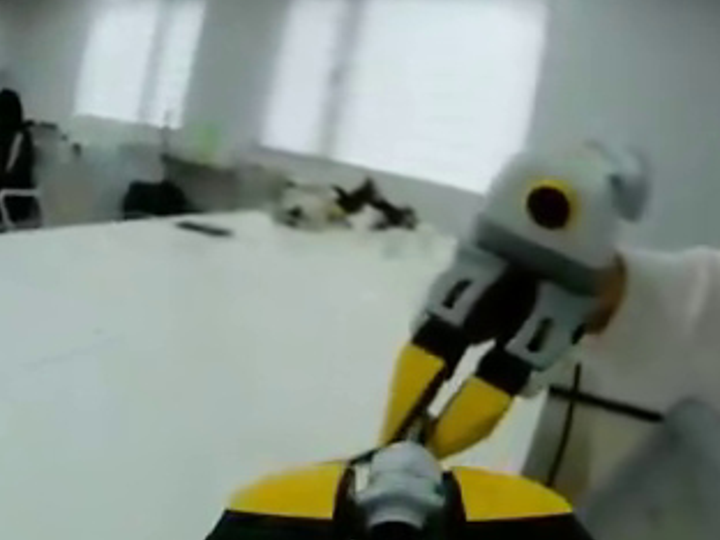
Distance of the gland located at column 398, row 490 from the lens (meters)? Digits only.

0.097

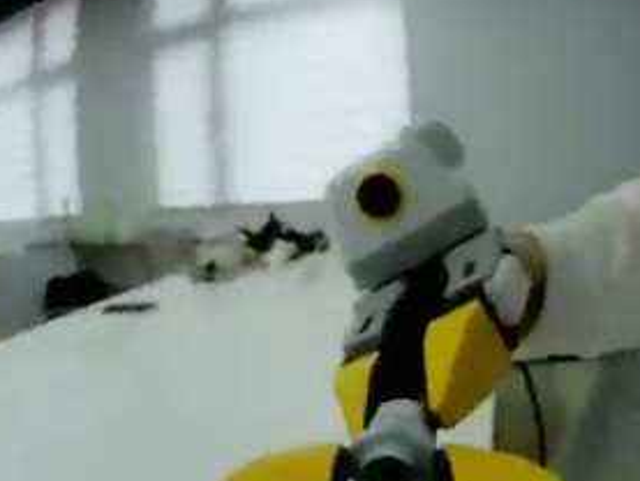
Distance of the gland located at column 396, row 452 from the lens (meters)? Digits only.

0.108

